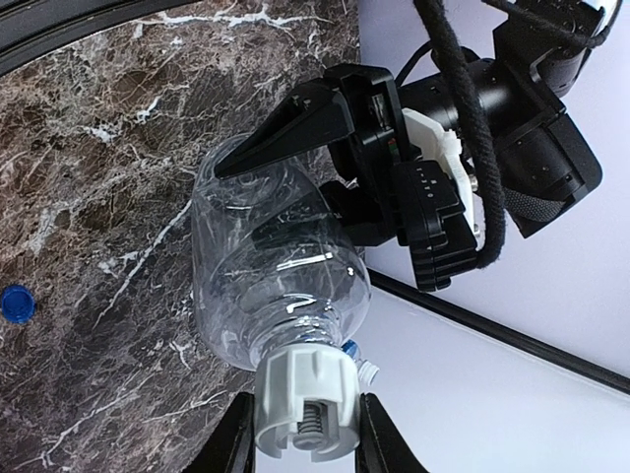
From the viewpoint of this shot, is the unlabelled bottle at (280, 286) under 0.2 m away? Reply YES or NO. YES
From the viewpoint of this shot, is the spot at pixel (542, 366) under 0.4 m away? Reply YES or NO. NO
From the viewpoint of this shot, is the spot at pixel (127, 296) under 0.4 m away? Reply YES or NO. YES
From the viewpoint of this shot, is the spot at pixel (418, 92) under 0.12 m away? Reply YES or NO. NO
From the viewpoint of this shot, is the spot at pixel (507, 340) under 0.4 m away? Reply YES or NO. NO
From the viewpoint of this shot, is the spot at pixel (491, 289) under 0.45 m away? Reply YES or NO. NO
